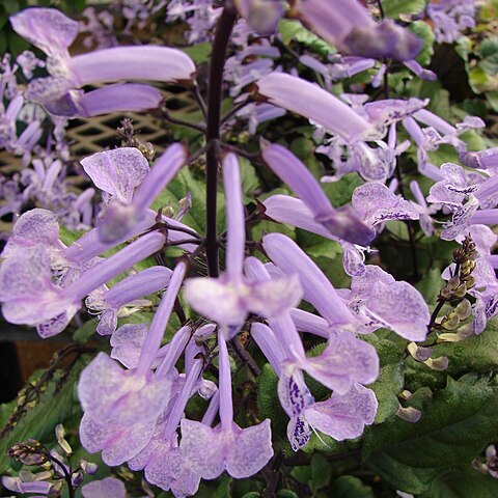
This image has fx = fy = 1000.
What's the real length of the flower tube at (95, 67), longest dimension (m)? -> 0.028 meters
How much is the width of the spotted petal at (117, 171) (m)? -> 0.011 meters
Determine the distance from the main stem at (214, 134) to the flower tube at (95, 67). Report lengths in m. -> 0.021 meters
What's the camera's distance to the flower tube at (95, 67) (m)? -> 0.155 meters
